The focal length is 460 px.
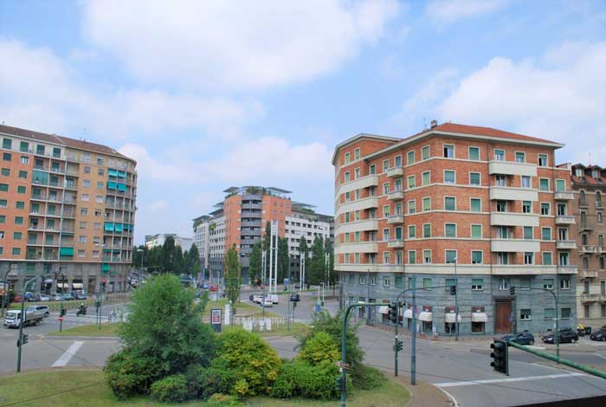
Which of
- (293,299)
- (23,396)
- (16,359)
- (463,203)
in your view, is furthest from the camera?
(293,299)

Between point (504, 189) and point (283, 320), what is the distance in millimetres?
29732

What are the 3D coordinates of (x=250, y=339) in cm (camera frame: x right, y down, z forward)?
(-262, 678, 2303)

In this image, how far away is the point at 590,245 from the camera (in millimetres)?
59875

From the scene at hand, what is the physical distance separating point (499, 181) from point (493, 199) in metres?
2.34

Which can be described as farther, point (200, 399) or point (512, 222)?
point (512, 222)

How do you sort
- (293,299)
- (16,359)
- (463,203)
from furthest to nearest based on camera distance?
(293,299)
(463,203)
(16,359)

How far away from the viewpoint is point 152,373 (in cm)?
2195

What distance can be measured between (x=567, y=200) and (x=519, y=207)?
22.5ft

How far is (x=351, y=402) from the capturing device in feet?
70.0

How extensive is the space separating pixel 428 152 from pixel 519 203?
1118 centimetres

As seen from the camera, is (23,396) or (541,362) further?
(541,362)

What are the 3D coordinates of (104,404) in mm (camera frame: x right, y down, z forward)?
(-8730, 8845, 20234)

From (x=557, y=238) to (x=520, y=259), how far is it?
6.25m

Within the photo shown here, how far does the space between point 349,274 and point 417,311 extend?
1602 cm

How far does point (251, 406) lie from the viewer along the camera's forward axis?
20297mm

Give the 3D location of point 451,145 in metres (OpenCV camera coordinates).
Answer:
(15.81, -6.13, 49.03)

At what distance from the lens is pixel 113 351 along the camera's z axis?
33656 mm

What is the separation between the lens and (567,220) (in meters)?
51.2

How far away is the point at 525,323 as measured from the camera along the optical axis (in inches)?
1897

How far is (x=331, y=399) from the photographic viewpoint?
874 inches

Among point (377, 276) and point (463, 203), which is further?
point (377, 276)

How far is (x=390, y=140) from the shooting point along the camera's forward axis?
60750mm
